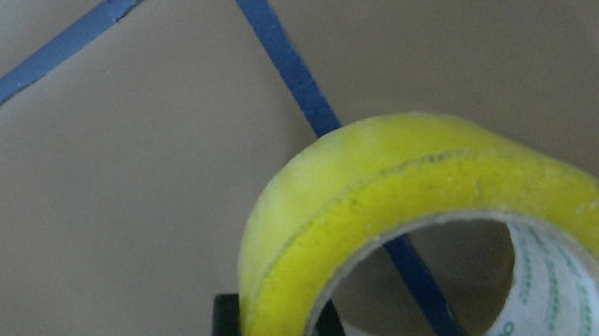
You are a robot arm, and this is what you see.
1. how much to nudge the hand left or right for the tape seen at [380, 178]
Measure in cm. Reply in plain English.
In the left-right direction, the tape seen at [380, 178] is displaced from the claw by 2.2 cm to the right.
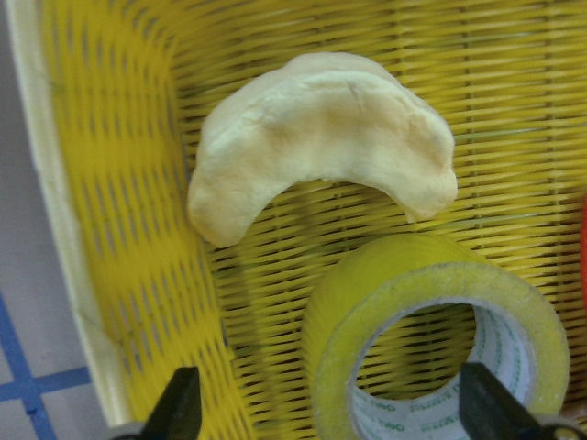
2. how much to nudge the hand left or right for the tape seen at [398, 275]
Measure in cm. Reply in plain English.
In the left-right direction, the tape seen at [398, 275] is displaced from the claw by 2.9 cm to the right.
